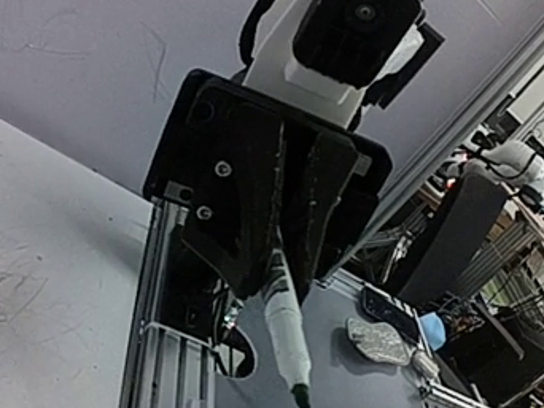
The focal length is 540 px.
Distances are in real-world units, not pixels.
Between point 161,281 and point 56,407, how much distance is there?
25.2 cm

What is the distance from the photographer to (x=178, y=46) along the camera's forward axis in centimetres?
74.4

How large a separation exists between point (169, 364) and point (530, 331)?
2.71 m

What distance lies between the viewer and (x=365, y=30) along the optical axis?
0.649 feet

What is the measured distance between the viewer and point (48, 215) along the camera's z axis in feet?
2.17

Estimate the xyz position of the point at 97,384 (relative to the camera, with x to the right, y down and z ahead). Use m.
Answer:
(-0.182, 0.187, 0.523)

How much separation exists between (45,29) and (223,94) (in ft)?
2.02

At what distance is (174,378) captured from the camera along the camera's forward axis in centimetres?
58.0

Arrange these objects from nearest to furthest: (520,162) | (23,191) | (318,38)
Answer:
(318,38)
(23,191)
(520,162)

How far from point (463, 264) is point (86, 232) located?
1188mm

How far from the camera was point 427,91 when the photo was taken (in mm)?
782

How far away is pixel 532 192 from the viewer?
2011mm

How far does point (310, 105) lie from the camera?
228mm

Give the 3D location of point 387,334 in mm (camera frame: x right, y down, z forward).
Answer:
(205, 232, 930)

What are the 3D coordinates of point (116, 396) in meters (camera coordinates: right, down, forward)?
(-0.163, 0.200, 0.527)

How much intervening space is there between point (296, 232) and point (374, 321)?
2.720 ft

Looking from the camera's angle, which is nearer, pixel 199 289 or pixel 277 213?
pixel 277 213

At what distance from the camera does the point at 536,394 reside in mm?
2731

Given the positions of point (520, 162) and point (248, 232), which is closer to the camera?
point (248, 232)

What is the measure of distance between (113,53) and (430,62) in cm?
46.1

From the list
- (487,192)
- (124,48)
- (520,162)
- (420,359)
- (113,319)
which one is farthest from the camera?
(520,162)

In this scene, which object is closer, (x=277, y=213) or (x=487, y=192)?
(x=277, y=213)

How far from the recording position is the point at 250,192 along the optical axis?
186 millimetres
